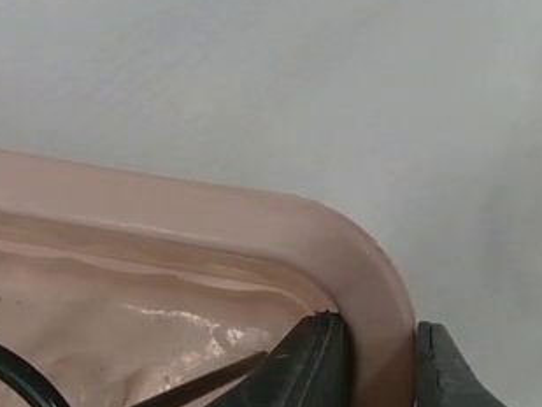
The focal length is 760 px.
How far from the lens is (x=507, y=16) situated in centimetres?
28.8

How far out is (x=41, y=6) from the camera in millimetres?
304

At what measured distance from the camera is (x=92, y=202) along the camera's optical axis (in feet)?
0.484

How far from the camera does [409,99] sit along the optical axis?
28.8cm

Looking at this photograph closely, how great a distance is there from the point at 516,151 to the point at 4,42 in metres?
0.194

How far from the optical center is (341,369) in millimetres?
125

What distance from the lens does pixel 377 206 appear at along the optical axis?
28.4 cm

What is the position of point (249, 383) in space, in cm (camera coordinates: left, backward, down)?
(0.3, -10.6, 2.5)

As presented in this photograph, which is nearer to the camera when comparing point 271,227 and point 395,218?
point 271,227

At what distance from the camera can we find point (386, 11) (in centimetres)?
29.2

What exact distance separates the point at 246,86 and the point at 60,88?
68 millimetres

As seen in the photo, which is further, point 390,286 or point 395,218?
point 395,218

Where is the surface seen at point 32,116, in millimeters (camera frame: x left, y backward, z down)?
(85, -300, -31)

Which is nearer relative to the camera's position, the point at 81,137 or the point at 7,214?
the point at 7,214

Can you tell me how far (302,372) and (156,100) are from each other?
202 mm

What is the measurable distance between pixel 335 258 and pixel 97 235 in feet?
0.152

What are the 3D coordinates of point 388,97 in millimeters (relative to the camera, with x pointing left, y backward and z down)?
(-45, -289, -40)

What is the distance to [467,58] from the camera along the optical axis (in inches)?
11.32

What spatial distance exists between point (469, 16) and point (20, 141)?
0.174 m

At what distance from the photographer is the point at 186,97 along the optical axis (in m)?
0.295

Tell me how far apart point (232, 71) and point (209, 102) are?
0.048 ft
